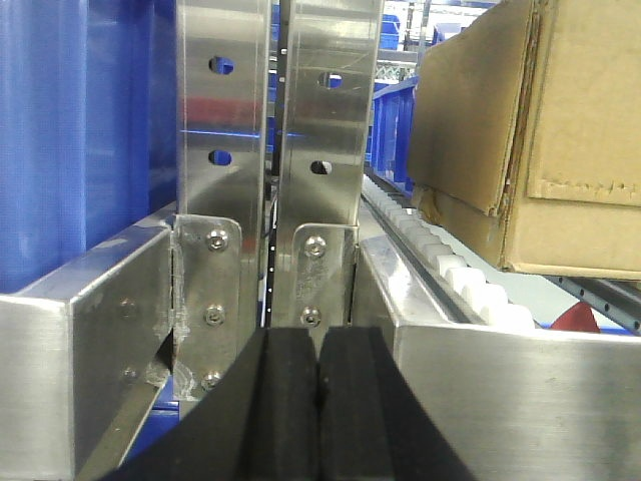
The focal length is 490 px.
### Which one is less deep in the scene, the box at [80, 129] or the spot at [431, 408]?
The spot at [431, 408], it seems.

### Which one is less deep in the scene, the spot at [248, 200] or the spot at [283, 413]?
The spot at [283, 413], it seems.

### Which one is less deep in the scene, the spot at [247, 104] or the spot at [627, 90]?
The spot at [247, 104], it seems.

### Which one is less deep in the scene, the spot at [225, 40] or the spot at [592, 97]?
The spot at [225, 40], it seems.

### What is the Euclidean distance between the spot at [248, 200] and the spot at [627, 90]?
The distance is about 237 millimeters.

